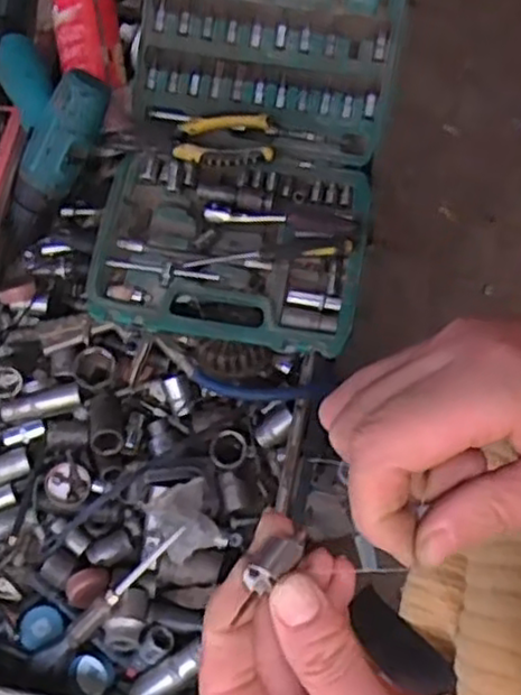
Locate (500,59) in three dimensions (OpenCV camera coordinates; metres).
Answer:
(0.479, -0.574, 1.524)

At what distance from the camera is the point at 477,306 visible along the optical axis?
1.496m

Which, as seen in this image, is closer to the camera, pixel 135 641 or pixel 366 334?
pixel 135 641

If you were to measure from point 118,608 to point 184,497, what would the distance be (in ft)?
0.358

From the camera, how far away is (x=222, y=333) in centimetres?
69.3

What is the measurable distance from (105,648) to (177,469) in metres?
0.167

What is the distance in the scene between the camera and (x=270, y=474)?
73.5 centimetres

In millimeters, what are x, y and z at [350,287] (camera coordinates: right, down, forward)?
(83, -56, 711)

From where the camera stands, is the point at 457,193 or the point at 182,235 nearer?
the point at 182,235

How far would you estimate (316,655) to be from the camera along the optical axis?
235 millimetres

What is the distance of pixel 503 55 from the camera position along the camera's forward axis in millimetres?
1527

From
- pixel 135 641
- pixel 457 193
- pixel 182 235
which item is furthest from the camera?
pixel 457 193

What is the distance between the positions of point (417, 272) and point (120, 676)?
0.941 m

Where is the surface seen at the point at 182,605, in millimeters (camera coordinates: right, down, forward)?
(-71, 233, 692)

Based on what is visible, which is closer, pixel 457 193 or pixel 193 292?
pixel 193 292

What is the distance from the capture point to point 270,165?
0.728 meters

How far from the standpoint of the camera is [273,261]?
0.703 meters

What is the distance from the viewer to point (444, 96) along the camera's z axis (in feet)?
4.892

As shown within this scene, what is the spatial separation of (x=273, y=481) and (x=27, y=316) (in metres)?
0.291

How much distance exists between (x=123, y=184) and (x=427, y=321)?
0.866 m

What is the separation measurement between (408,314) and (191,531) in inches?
35.10

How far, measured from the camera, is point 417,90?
1.474m

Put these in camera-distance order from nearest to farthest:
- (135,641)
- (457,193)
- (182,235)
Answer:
(135,641)
(182,235)
(457,193)
